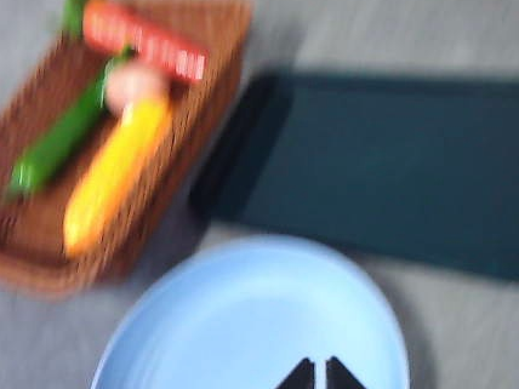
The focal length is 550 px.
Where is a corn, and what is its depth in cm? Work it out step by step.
Location: (115, 170)
Endpoints: (65, 248), (159, 98)
Size in the image = √((159 − 65)² + (248 − 98)²) = 177 px
Actual size ≈ 14.3 cm
Depth = focal length × actual size / size in the image = 550 × 14.3 / 177 = 44.4 cm
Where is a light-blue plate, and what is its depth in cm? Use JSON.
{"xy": [217, 333], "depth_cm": 36.9}
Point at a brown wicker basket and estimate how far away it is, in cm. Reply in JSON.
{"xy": [10, 242], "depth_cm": 45.8}
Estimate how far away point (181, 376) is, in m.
0.36
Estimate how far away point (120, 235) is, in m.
0.36
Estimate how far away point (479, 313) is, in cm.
32.0
